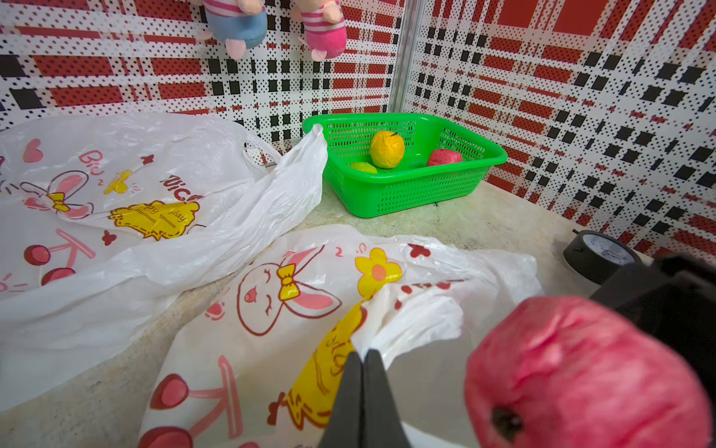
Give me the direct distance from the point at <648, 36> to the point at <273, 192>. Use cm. approx 67.0 centimeters
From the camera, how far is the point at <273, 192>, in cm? About 27.8 centimeters from the camera.
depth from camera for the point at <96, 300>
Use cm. It's about 19.8 centimeters away.
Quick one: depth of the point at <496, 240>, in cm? Looks like 44.3 centimeters.
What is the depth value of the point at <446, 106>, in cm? Approximately 71.1 centimeters.
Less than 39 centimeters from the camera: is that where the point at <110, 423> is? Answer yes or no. yes
